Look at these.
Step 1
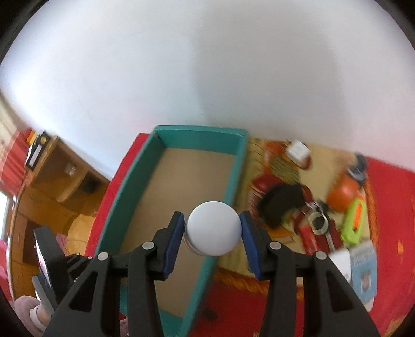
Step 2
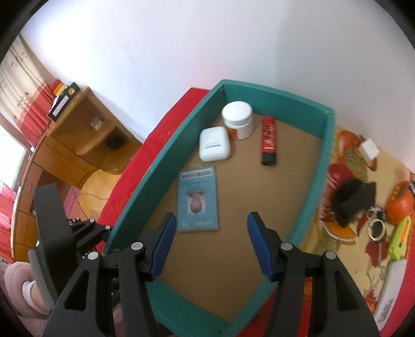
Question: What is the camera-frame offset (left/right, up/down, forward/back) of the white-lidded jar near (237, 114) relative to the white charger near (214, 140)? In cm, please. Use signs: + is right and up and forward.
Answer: [3.0, 3.4, -1.7]

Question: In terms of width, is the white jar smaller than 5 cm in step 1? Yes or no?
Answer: yes

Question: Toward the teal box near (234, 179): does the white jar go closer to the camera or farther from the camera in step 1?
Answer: farther

